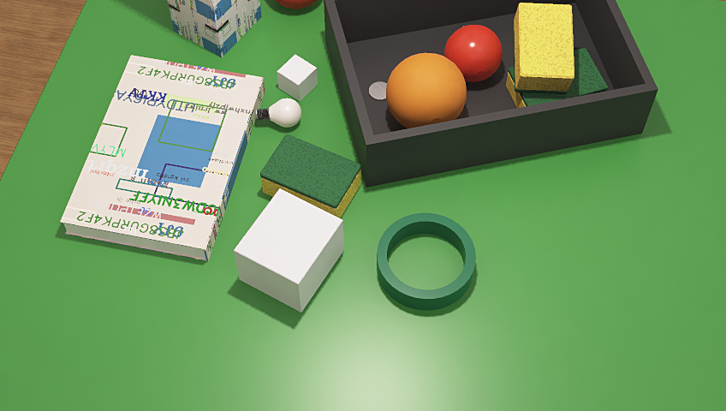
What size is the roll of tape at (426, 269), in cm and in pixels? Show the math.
Physical span: about 9.8 cm
Endpoints: (426, 213), (426, 310)
Span in pixels = 310 - 213 = 97 px
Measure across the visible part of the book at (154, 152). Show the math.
Physical span: about 15.4 cm
Endpoints: (97, 133), (235, 179)
Span in pixels = sqrt((235 - 97)^2 + (179 - 133)^2) = 145 px
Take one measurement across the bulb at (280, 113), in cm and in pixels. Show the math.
Physical span: about 4.7 cm
Endpoints: (256, 113), (300, 113)
Span in pixels = 300 - 256 = 44 px
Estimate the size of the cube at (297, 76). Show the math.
Physical span: about 4.1 cm
Endpoints: (283, 91), (310, 64)
Span in pixels = sqrt((310 - 283)^2 + (91 - 64)^2) = 38 px
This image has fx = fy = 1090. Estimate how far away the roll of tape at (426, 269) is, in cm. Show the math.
Distance from the camera = focal length * physical span / span in pixels = 1090 * 9.8 / 97 = 110.1 cm
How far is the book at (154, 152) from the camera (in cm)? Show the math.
Distance from the camera = focal length * physical span / span in pixels = 1090 * 15.4 / 145 = 115.8 cm
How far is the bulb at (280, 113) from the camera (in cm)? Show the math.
Distance from the camera = focal length * physical span / span in pixels = 1090 * 4.7 / 44 = 116.4 cm
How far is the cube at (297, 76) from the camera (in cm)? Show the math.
Distance from the camera = focal length * physical span / span in pixels = 1090 * 4.1 / 38 = 117.6 cm
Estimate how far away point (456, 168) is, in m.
1.13
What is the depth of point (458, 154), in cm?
111.0
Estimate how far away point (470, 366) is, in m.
1.01
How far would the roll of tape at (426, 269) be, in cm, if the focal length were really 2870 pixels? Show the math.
Distance from the camera = focal length * physical span / span in pixels = 2870 * 9.8 / 97 = 290.0 cm
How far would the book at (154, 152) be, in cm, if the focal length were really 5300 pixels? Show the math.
Distance from the camera = focal length * physical span / span in pixels = 5300 * 15.4 / 145 = 562.9 cm
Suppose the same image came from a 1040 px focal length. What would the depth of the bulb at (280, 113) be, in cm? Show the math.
Distance from the camera = focal length * physical span / span in pixels = 1040 * 4.7 / 44 = 111.1 cm
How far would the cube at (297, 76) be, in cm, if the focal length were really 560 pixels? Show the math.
Distance from the camera = focal length * physical span / span in pixels = 560 * 4.1 / 38 = 60.4 cm
